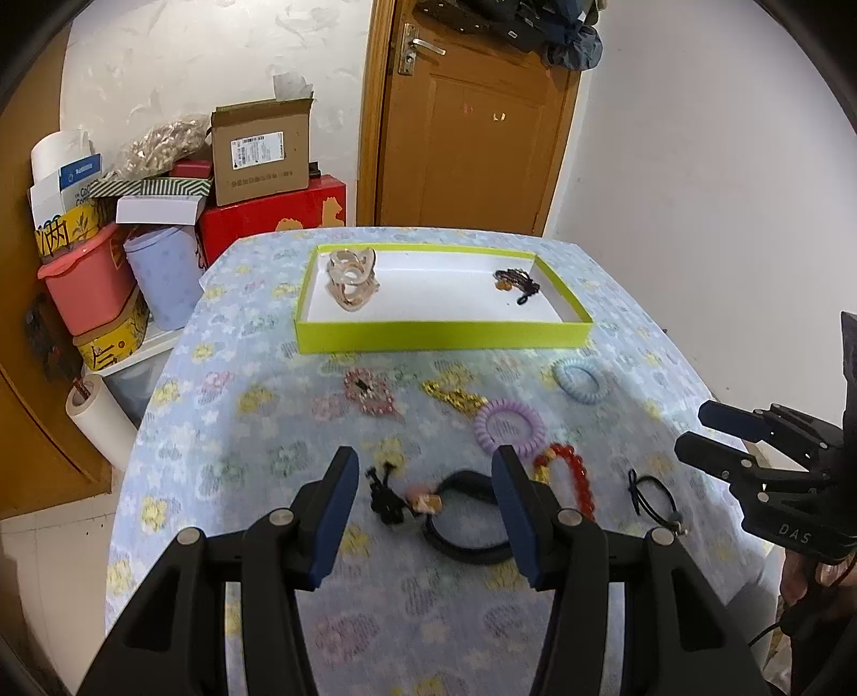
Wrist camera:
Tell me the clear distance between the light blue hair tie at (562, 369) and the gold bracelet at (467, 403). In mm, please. about 75 mm
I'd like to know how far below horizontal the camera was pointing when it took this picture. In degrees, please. about 41 deg
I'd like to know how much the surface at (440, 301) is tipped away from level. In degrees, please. about 1 deg
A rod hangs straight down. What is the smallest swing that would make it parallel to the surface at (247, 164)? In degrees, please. about 1 deg
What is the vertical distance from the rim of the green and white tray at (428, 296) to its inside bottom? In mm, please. about 29 mm
